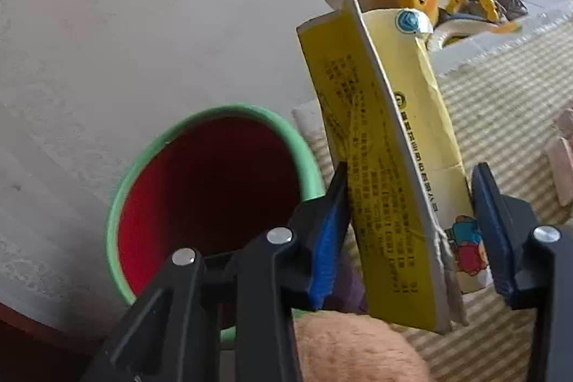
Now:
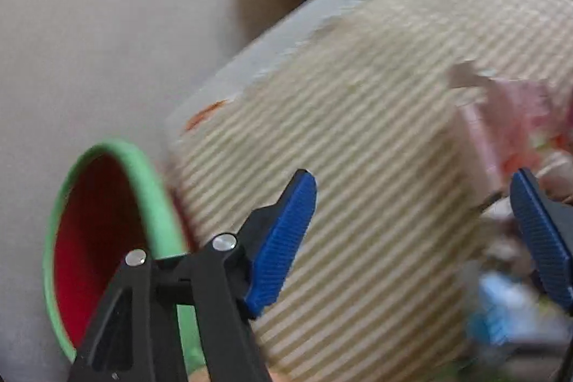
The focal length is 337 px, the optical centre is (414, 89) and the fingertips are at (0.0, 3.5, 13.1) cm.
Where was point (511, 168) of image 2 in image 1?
out of view
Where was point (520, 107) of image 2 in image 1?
out of view
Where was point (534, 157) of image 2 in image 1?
out of view
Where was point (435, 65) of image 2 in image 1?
[539, 113]
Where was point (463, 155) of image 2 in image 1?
[555, 172]
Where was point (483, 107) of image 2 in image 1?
[572, 144]
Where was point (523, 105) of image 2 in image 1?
out of view
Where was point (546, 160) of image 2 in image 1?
out of view
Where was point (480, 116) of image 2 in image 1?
[570, 148]
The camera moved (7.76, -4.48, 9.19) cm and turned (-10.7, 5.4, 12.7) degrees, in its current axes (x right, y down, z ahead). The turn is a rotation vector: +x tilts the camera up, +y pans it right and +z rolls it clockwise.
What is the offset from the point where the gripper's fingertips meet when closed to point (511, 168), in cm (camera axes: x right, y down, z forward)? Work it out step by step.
In image 1: out of view, so can't triangulate
Depth by eye ≈ 17.8 cm
Right of the camera ≈ 5.4 cm
Down from the camera ≈ 4.4 cm
Offset = (right, down, depth) − fingertips = (5.4, 4.4, 17.8) − (0.0, 3.5, 13.1) = (5.4, 0.9, 4.7) cm
Would closing now pinch that exact spot? no
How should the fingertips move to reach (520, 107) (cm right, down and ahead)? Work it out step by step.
In image 1: out of view, so can't triangulate
Depth by eye ≈ 18.7 cm
Right of the camera ≈ 6.1 cm
Down from the camera ≈ 1.1 cm
Offset = (right, down, depth) − fingertips = (6.1, 1.1, 18.7) − (0.0, 3.5, 13.1) = (6.1, -2.4, 5.6) cm
Would closing now pinch that exact spot? no
